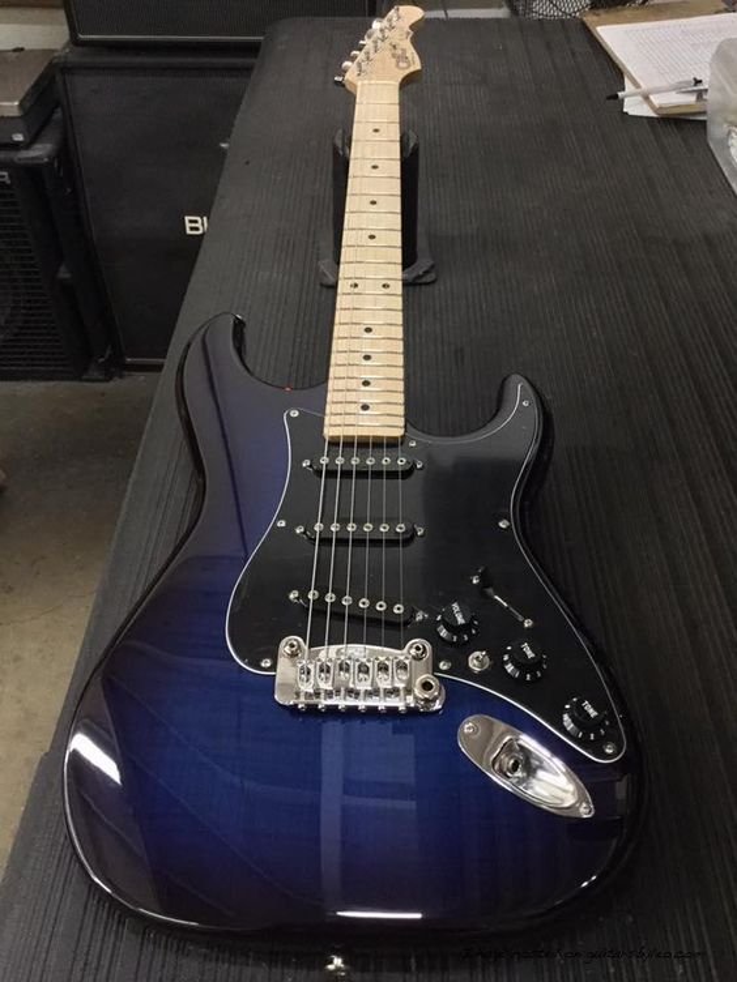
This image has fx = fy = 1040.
Operator: I'm curious how wide the blue electric guitar at pixel (352, 647) is. Use centimetres.
Robot: My estimate is 38.2 centimetres.
